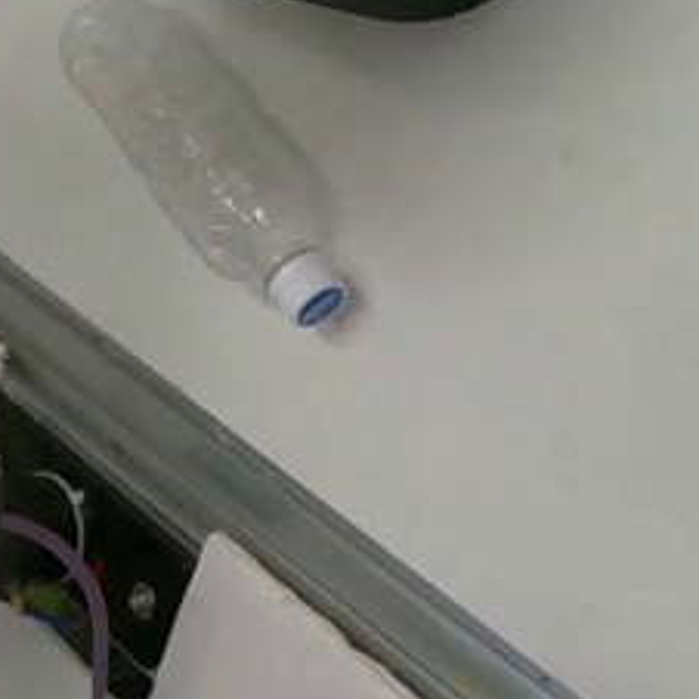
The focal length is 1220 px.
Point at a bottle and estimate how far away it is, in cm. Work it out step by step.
Pixel: (230, 174)
Edge pixels: (159, 202), (266, 112)
Apparent size = √((266 - 159)² + (202 - 112)²) = 140 px
Actual size ≈ 7.0 cm
Depth = focal length · actual size / apparent size = 1220 · 7.0 / 140 = 61.0 cm
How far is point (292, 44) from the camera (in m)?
0.615
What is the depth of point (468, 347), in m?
0.546
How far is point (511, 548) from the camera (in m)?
0.531
